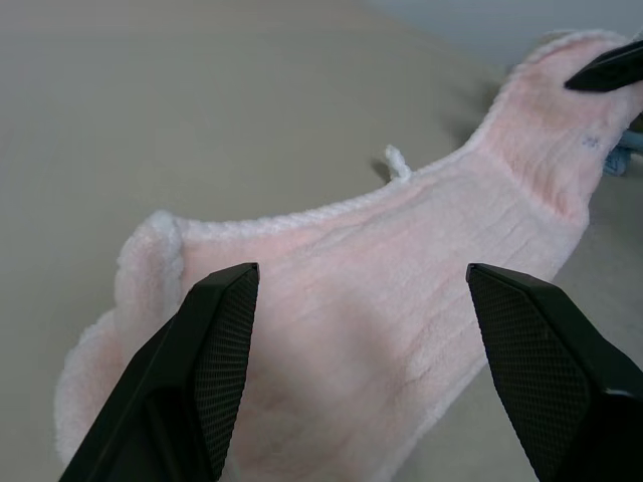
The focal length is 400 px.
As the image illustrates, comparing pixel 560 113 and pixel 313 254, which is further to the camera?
pixel 560 113

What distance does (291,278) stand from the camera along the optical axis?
18.4 cm

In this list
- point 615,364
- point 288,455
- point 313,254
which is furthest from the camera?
point 313,254

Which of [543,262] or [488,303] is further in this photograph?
[543,262]

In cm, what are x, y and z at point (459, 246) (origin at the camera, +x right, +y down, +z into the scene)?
(8.1, 0.2, 23.6)

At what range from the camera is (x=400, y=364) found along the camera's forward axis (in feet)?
0.565

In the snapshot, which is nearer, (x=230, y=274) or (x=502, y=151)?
(x=230, y=274)

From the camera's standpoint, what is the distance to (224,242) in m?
0.182

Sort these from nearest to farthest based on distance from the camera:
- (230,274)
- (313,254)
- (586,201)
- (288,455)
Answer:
(230,274) → (288,455) → (313,254) → (586,201)

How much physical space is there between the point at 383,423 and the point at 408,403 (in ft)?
0.049

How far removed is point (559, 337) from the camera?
6.6 centimetres

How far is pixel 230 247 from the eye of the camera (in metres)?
0.182

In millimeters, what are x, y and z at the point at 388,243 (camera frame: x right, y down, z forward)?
(36, 1, 217)

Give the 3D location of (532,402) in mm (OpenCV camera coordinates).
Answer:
(39, 30, 73)

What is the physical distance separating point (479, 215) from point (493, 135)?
93 millimetres

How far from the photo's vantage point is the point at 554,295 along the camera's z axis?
0.077 m

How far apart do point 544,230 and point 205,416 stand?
10.84 inches

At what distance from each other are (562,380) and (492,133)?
29.3 centimetres

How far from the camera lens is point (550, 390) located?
6.8 centimetres

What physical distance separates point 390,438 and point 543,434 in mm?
88

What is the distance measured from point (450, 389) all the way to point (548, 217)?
0.582ft

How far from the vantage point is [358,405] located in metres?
0.154

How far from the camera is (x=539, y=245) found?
26.4cm
